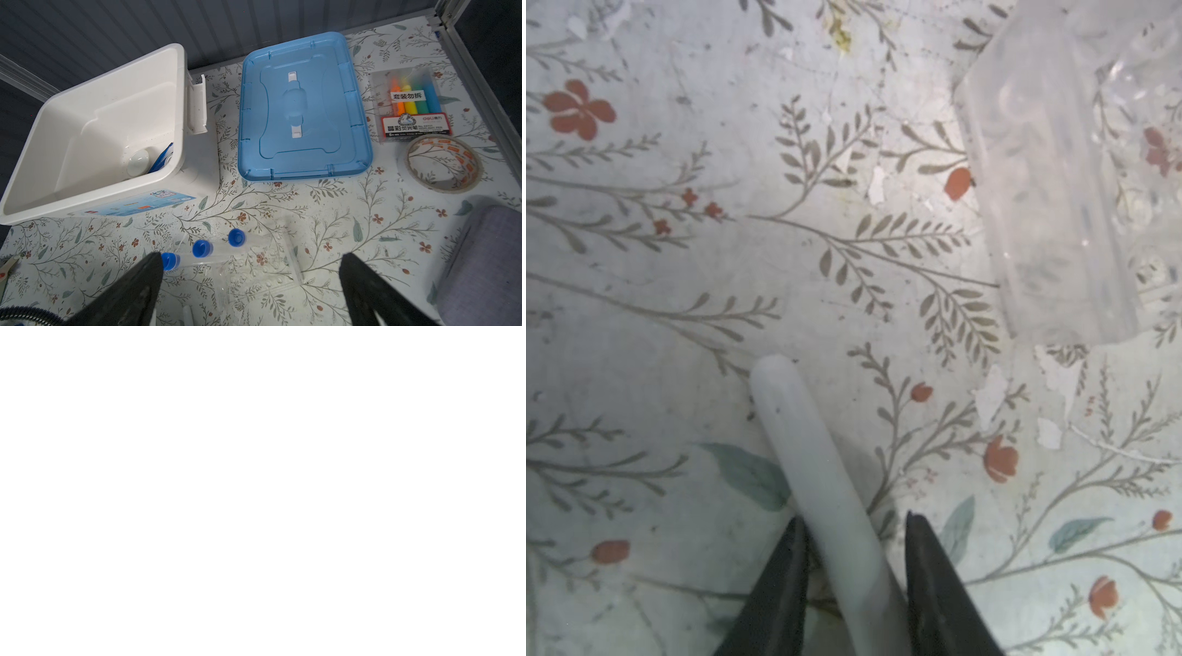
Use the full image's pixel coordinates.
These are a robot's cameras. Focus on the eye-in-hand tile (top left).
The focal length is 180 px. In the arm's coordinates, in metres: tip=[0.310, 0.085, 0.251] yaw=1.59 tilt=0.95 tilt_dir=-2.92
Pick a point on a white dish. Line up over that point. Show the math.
White dish: at (137, 162)
Spot straight below the gripper: (287, 257)
Offset right in the image ≈ -0.339 m
Offset up in the image ≈ 0.193 m
Image right, in the arm's axes = (cos(yaw), sin(yaw)) = (cos(1.59), sin(1.59)) = (-0.019, 1.000)
Image up, in the arm's axes = (-sin(yaw), cos(yaw)) = (-1.000, -0.019)
Move = offset right × image right + offset up × image up = -0.339 × (-0.019, 1.000) + 0.193 × (-1.000, -0.019) = (-0.187, -0.343) m
Goal = tip + move = (0.310, 0.085) + (-0.187, -0.343) = (0.123, -0.258) m
Distance to move = √((-0.187)² + (-0.343)²) = 0.391 m
Lined up before moving (within 0.02 m)? 0.391 ≥ 0.02, so no
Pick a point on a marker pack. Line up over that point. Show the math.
Marker pack: at (412, 104)
Spot straight below the gripper: (287, 257)
Offset right in the image ≈ 0.235 m
Offset up in the image ≈ 0.222 m
Image right, in the arm's axes = (cos(yaw), sin(yaw)) = (cos(1.59), sin(1.59)) = (-0.019, 1.000)
Image up, in the arm's axes = (-sin(yaw), cos(yaw)) = (-1.000, -0.019)
Move = offset right × image right + offset up × image up = 0.235 × (-0.019, 1.000) + 0.222 × (-1.000, -0.019) = (-0.226, 0.231) m
Goal = tip + move = (0.310, 0.085) + (-0.226, 0.231) = (0.084, 0.316) m
Distance to move = √((-0.226)² + 0.231²) = 0.323 m
Lined up before moving (within 0.02 m)? 0.323 ≥ 0.02, so no
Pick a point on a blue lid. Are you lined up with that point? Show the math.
Blue lid: at (305, 113)
Spot straight below the gripper: (287, 257)
Offset right in the image ≈ 0.059 m
Offset up in the image ≈ 0.253 m
Image right, in the arm's axes = (cos(yaw), sin(yaw)) = (cos(1.59), sin(1.59)) = (-0.019, 1.000)
Image up, in the arm's axes = (-sin(yaw), cos(yaw)) = (-1.000, -0.019)
Move = offset right × image right + offset up × image up = 0.059 × (-0.019, 1.000) + 0.253 × (-1.000, -0.019) = (-0.254, 0.054) m
Goal = tip + move = (0.310, 0.085) + (-0.254, 0.054) = (0.056, 0.139) m
Distance to move = √((-0.254)² + 0.054²) = 0.260 m
Lined up (within 0.02 m)? 0.260 ≥ 0.02, so no
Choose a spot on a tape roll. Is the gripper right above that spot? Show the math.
Tape roll: at (443, 163)
Spot straight below the gripper: (287, 257)
Offset right in the image ≈ 0.252 m
Offset up in the image ≈ 0.121 m
Image right, in the arm's axes = (cos(yaw), sin(yaw)) = (cos(1.59), sin(1.59)) = (-0.019, 1.000)
Image up, in the arm's axes = (-sin(yaw), cos(yaw)) = (-1.000, -0.019)
Move = offset right × image right + offset up × image up = 0.252 × (-0.019, 1.000) + 0.121 × (-1.000, -0.019) = (-0.126, 0.250) m
Goal = tip + move = (0.310, 0.085) + (-0.126, 0.250) = (0.184, 0.335) m
Distance to move = √((-0.126)² + 0.250²) = 0.280 m
Lined up (within 0.02 m)? 0.280 ≥ 0.02, so no
